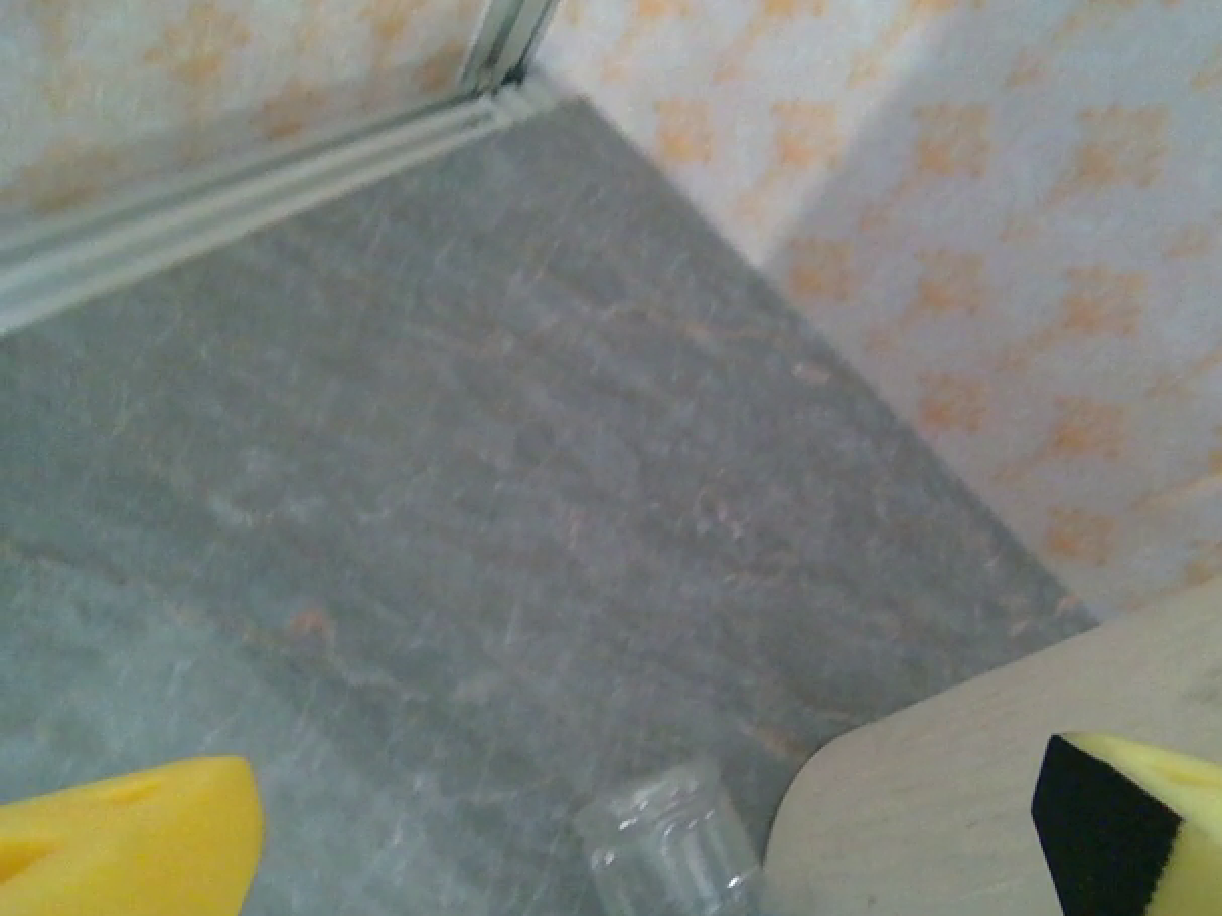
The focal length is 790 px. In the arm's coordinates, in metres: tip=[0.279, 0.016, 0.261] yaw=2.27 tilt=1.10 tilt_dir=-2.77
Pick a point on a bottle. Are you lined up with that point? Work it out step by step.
Bottle: pixel (669, 850)
Going straight down, the gripper lands at: (270, 907)
Offset right in the image: about 0.164 m
Offset up in the image: about 0.029 m
Image right, in the arm's axes = (cos(yaw), sin(yaw)) = (cos(2.27), sin(2.27)) = (-0.644, 0.765)
Image up, in the arm's axes = (-sin(yaw), cos(yaw)) = (-0.765, -0.644)
Move = offset right * image right + offset up * image up = 0.164 * (-0.644, 0.765) + 0.029 * (-0.765, -0.644) = (-0.128, 0.107) m
New position = tip + move = (0.279, 0.016) + (-0.128, 0.107) = (0.151, 0.123) m
Distance to move = sqrt((-0.128)^2 + 0.107^2) = 0.167 m
Lined up (within 0.02 m)? 0.167 >= 0.02, so no
